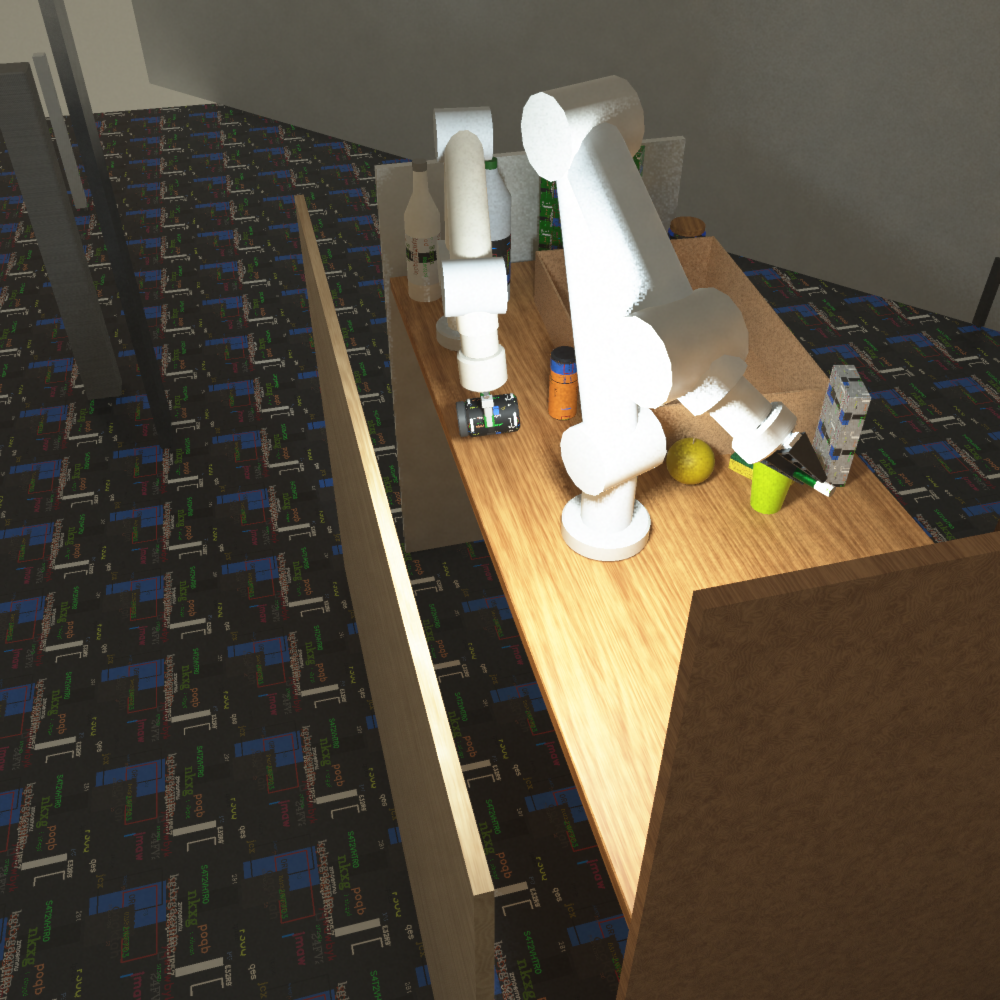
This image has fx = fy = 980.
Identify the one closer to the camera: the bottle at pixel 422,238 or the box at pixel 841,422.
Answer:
the box
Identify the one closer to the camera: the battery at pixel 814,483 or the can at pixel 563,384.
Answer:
the battery
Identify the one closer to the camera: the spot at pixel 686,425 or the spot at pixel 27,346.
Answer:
the spot at pixel 686,425
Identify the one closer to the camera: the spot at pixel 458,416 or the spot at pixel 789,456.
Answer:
the spot at pixel 789,456
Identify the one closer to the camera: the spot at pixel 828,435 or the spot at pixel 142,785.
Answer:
the spot at pixel 828,435
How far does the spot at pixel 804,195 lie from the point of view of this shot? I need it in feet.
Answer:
approximately 13.0 feet
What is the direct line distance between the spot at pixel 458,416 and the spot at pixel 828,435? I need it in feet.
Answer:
approximately 2.1 feet
